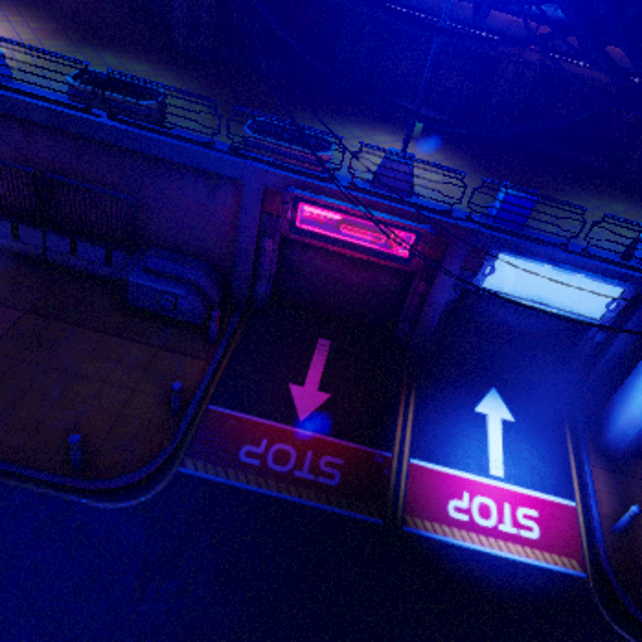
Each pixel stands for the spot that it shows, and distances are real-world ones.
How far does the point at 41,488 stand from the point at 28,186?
7.65 m

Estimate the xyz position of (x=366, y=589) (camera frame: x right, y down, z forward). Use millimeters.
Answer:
(1019, 5394, 12549)

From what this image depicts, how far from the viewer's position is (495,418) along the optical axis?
1624cm

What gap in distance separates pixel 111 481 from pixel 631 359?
13.5m

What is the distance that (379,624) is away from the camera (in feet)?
39.8

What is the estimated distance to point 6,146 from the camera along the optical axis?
15625 millimetres

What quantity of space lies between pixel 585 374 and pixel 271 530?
9.85 meters

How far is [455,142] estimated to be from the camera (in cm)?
1794

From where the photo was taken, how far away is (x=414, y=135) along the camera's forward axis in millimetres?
13773

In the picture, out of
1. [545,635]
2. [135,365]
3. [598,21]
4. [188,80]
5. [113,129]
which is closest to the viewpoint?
[598,21]

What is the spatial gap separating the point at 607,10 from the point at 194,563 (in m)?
11.8

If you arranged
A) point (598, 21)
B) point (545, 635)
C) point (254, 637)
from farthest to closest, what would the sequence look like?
point (545, 635) > point (254, 637) > point (598, 21)

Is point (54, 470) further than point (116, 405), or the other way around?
point (116, 405)

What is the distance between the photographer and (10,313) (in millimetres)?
15733

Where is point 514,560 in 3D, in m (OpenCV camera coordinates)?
(4.42, 5.32, 13.46)

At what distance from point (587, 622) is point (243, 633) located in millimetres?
7209

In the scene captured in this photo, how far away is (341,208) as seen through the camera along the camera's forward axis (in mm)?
14018

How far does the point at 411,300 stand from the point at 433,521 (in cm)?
585

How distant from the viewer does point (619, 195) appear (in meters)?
17.5

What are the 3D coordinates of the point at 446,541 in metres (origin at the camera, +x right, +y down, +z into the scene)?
(2.88, 4.88, 13.52)

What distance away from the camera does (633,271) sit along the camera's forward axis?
45.6 feet

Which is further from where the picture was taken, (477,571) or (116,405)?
(116,405)

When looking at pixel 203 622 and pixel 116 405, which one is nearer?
pixel 203 622
